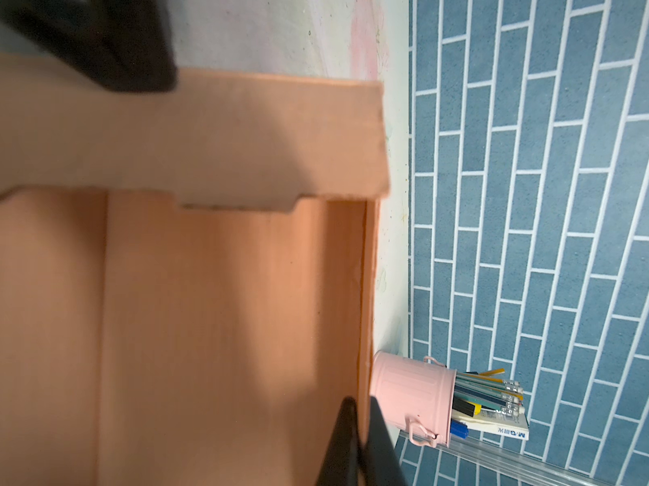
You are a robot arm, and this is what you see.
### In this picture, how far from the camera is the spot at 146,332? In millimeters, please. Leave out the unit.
120

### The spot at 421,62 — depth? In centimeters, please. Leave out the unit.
45.6

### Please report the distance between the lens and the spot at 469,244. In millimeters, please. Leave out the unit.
487

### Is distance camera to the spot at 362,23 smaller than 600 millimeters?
Yes

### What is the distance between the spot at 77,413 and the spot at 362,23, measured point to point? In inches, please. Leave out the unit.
14.3

